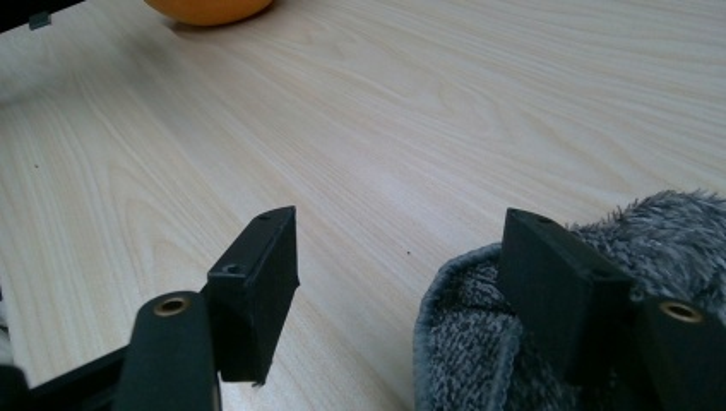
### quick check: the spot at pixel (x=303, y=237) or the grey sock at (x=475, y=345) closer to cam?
Going with the grey sock at (x=475, y=345).

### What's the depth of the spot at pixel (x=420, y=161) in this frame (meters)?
Estimated at 0.19 m.

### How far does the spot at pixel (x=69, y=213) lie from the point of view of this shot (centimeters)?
21 cm.

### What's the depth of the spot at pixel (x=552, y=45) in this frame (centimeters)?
The spot at pixel (x=552, y=45) sits about 24 cm away.

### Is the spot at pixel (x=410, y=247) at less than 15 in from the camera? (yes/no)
yes

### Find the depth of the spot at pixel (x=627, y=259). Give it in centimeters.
It's 11 cm away.

